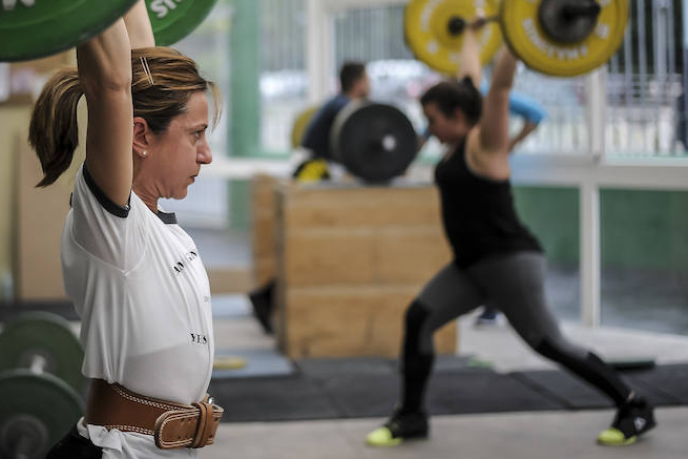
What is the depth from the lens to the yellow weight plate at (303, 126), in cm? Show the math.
Edges: (314, 105), (292, 149)
Physical size across the view ≈ 35.2 cm
Size in pixels = sqrt((314 - 292)^2 + (149 - 105)^2) = 49 px
Focal length ≈ 960 px
Distance = focal length * physical size / size in pixels = 960 * 35.2 / 49 = 689.6 cm
